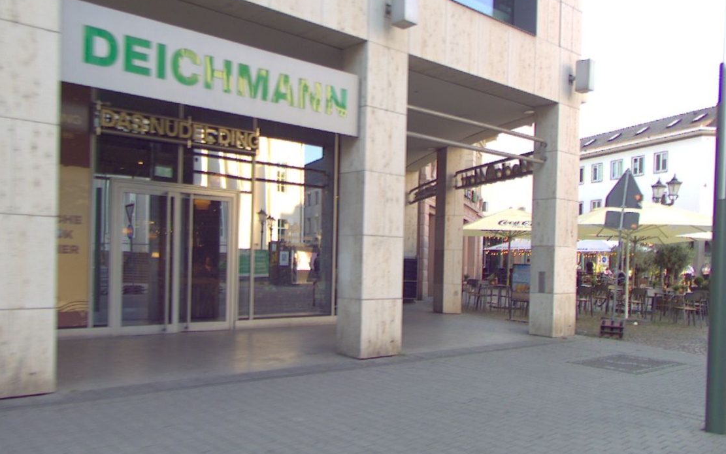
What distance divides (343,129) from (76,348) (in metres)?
4.56

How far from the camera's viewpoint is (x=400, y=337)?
1080cm

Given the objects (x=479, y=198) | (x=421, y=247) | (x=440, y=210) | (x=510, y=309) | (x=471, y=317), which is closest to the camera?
(x=471, y=317)

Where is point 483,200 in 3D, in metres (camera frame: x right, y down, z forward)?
(6.69, -1.39, 37.80)

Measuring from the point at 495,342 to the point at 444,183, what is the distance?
23.3 feet

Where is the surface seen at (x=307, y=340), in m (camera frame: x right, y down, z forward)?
(-0.87, 1.69, 9.92)

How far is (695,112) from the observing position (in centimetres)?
5635

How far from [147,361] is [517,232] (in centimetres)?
1530

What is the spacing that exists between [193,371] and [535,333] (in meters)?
7.31

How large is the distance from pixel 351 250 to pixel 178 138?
11.8 feet

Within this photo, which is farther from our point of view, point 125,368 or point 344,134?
point 344,134

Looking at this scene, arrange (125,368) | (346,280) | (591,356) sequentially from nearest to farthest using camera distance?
(125,368) → (346,280) → (591,356)

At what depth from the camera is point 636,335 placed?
1297 cm

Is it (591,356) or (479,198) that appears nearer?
(591,356)

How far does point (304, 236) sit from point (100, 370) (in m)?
5.96

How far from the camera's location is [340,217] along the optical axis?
9185mm

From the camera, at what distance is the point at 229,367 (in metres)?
7.53

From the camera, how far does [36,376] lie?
582 centimetres

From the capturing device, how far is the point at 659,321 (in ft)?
55.0

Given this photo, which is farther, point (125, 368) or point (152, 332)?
point (152, 332)

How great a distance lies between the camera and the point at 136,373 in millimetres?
6894

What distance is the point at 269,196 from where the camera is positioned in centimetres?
5334

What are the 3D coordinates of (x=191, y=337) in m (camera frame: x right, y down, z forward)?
(-2.68, 1.65, 9.81)
